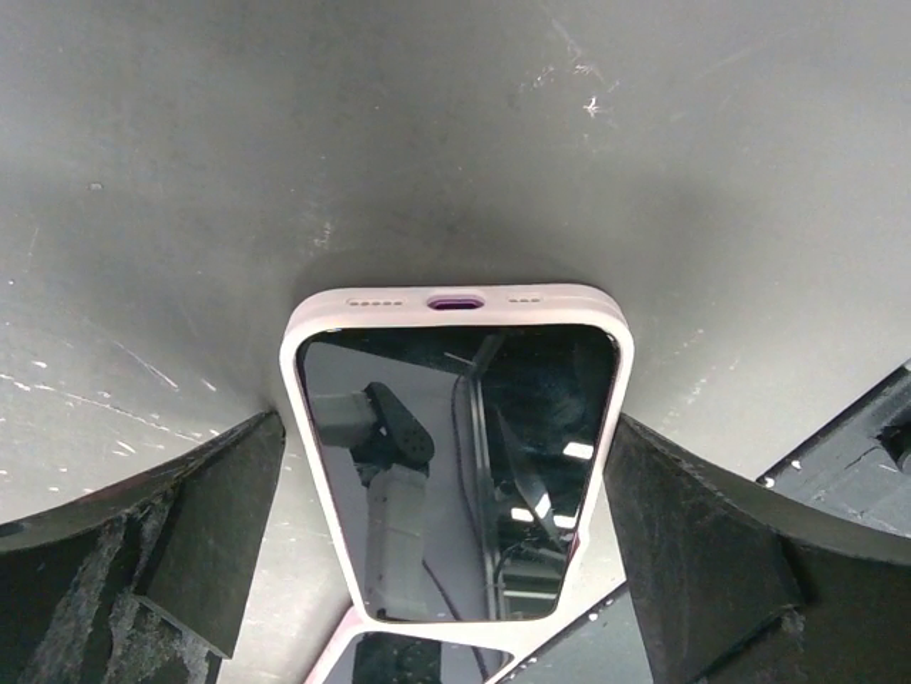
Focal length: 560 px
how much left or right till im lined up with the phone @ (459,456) 0.5 centimeters right.
